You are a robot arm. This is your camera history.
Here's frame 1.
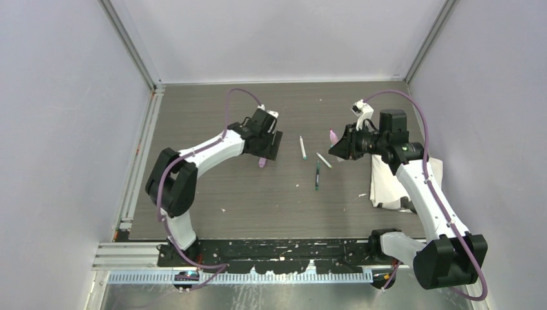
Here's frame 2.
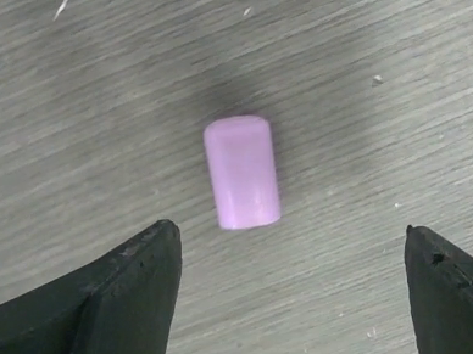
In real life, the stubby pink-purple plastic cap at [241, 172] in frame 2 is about 1.6 inches long.
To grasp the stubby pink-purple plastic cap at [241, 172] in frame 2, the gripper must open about 0.9 inches.
